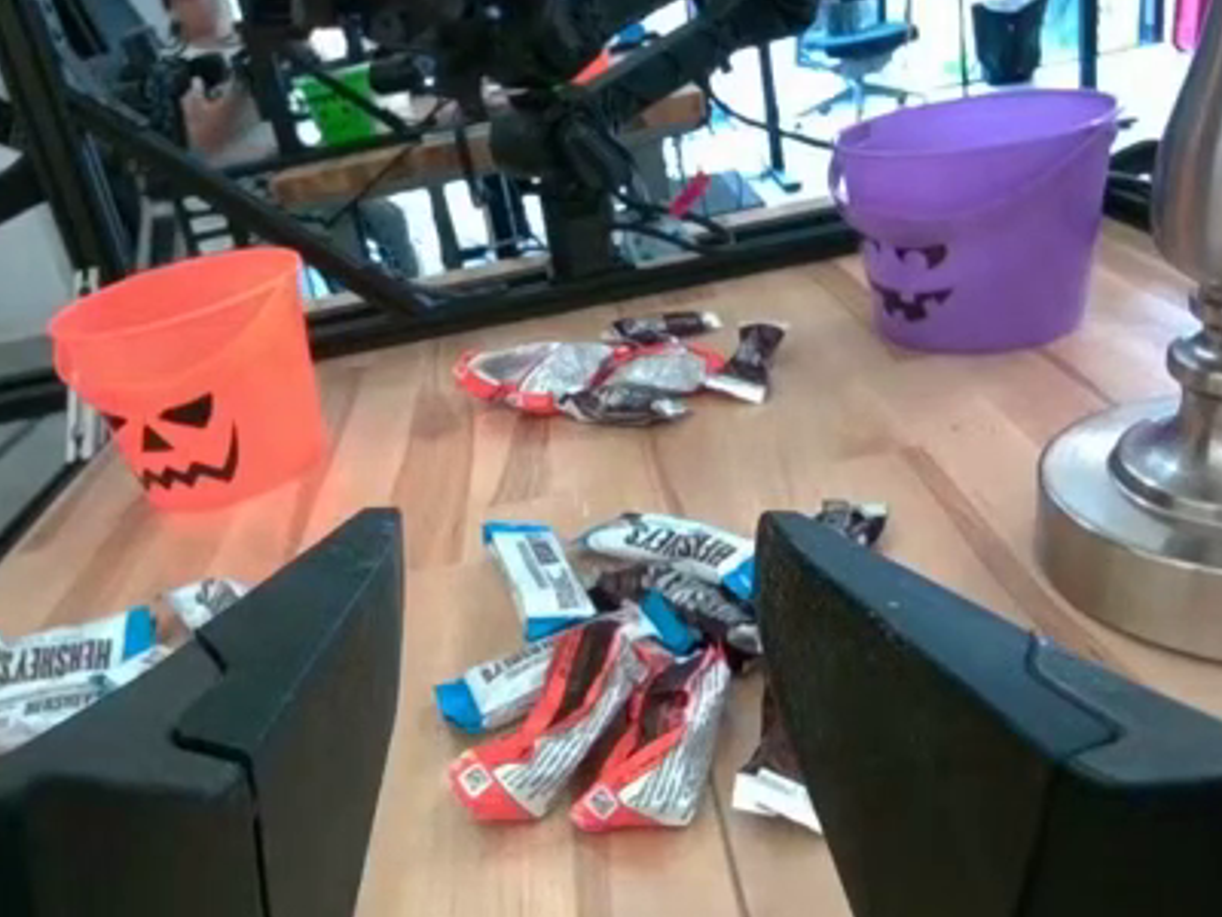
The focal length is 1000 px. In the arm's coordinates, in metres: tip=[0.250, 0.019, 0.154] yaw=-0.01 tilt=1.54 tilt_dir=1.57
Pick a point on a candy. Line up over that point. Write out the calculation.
Candy: pixel (649, 787)
Spot straight below the gripper: below the image
Offset right in the image ≈ -0.004 m
Offset up in the image ≈ 0.132 m
Image right, in the arm's axes = (cos(yaw), sin(yaw)) = (cos(-0.01), sin(-0.01)) = (1.000, -0.010)
Image up, in the arm's axes = (-sin(yaw), cos(yaw)) = (0.010, 1.000)
Move = offset right × image right + offset up × image up = -0.004 × (1.000, -0.010) + 0.132 × (0.010, 1.000) = (-0.003, 0.132) m
Target = tip + move = (0.250, 0.019) + (-0.003, 0.132) = (0.247, 0.151) m
Distance to move = √((-0.003)² + 0.132²) = 0.132 m
Lined up before the move (within 0.02 m)? 0.132 ≥ 0.02, so no
